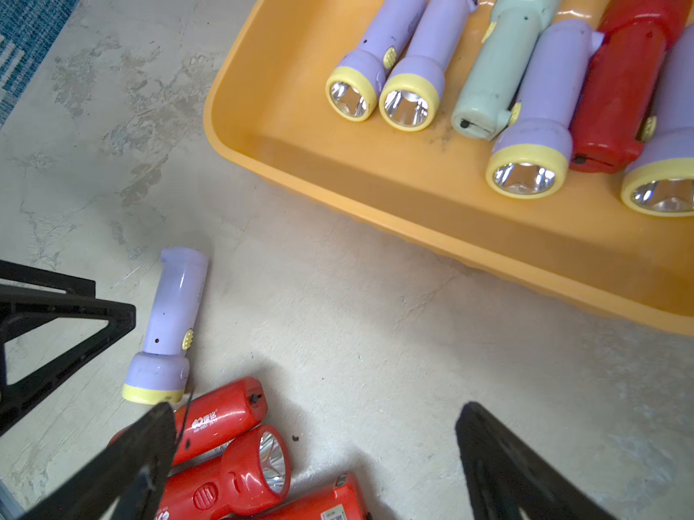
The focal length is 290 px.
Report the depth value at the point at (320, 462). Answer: around 0.220 metres
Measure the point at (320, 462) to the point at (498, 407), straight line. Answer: around 0.132 metres
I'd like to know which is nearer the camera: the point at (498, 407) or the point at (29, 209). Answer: the point at (498, 407)
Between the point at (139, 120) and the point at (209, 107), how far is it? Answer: around 0.196 metres
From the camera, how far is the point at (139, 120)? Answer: around 0.341 metres
